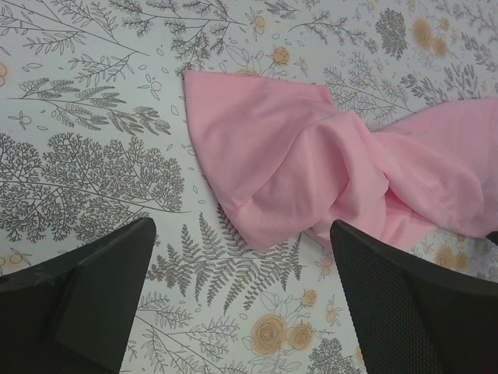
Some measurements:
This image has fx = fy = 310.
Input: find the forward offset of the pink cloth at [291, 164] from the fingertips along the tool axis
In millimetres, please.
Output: Around 87 millimetres to go.
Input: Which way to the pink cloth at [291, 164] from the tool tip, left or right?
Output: Hmm, right.
